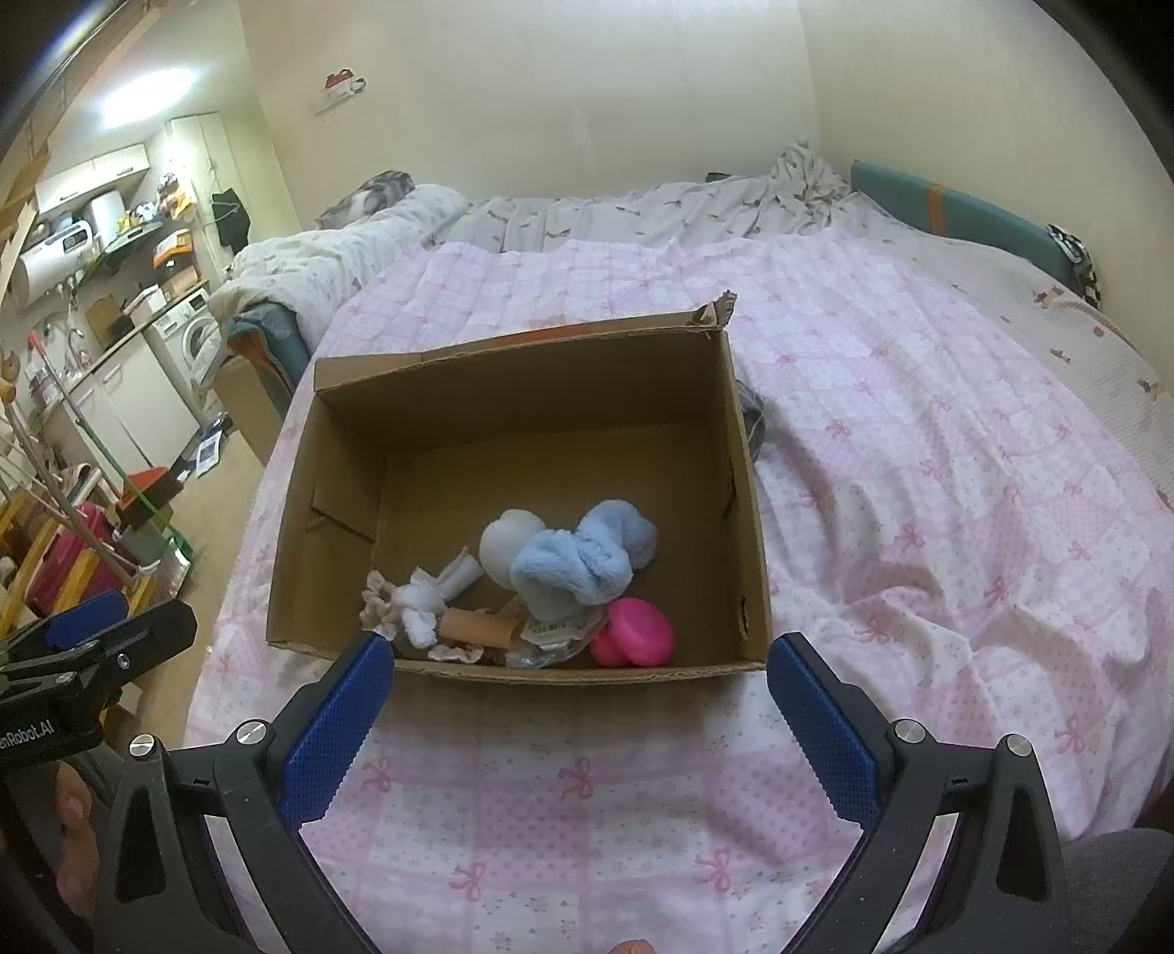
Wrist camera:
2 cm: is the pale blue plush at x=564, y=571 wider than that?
yes

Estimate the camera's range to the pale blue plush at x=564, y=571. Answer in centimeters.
around 22.9 cm

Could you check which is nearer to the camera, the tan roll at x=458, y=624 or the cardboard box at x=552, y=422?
the tan roll

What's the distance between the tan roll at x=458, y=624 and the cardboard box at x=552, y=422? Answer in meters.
around 0.159 m

